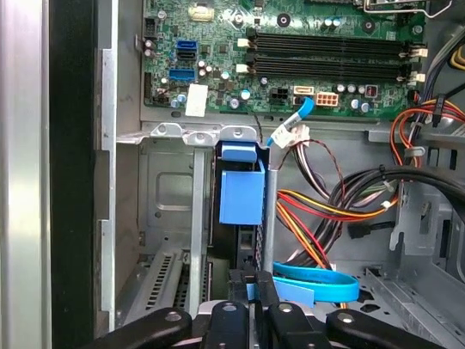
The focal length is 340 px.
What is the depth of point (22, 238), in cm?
32.7
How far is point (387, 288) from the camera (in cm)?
28.1
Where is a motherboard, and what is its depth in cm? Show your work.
Position in the image: (263, 24)
Endpoints: (143, 22), (423, 33)
Span in the image = √((423 - 143)² + (33 - 22)²) = 280 px
Real span ≈ 24.1 cm
Depth = focal length · real span / span in the image = 340 · 24.1 / 280 = 29.3 cm
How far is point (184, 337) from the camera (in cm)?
10.0
